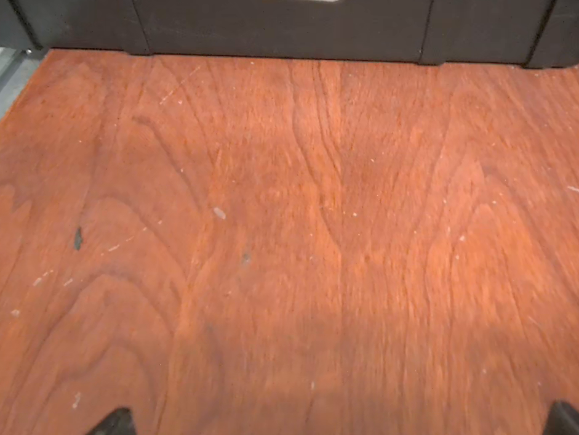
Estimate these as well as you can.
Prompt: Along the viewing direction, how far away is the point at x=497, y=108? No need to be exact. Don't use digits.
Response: twenty-three centimetres

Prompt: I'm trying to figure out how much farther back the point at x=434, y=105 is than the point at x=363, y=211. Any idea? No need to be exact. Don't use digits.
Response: three centimetres

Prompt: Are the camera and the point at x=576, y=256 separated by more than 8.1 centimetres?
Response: yes

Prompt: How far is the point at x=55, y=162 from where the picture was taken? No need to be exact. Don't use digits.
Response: twenty-four centimetres

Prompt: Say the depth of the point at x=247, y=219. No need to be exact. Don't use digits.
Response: twenty-one centimetres

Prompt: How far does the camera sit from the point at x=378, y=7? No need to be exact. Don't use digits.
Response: twenty-two centimetres

